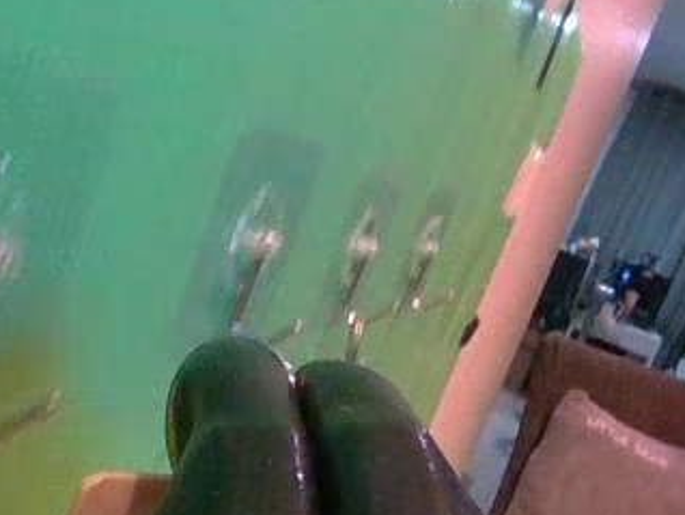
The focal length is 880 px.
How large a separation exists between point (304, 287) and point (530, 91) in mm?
292

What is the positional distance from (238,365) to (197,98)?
3.90 inches

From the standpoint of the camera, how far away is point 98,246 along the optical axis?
0.160 m

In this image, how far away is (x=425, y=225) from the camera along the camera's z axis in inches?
15.13

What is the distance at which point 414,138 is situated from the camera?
333mm

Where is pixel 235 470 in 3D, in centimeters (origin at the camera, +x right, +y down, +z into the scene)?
(-0.9, 1.7, 7.0)

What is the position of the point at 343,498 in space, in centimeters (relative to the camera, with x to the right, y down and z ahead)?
(0.0, 1.9, 7.0)

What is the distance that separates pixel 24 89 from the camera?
0.130m

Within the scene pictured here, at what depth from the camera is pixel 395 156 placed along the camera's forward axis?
31.6 cm

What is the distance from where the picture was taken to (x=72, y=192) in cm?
14.8

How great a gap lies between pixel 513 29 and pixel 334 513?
387 mm

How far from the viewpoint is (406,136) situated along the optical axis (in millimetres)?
323

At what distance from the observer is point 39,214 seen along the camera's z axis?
0.142 meters

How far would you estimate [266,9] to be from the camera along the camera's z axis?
19.4 cm

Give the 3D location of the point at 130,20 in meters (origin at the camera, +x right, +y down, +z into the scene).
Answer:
(-0.037, -0.041, 0.149)

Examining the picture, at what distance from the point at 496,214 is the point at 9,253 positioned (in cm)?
43.5
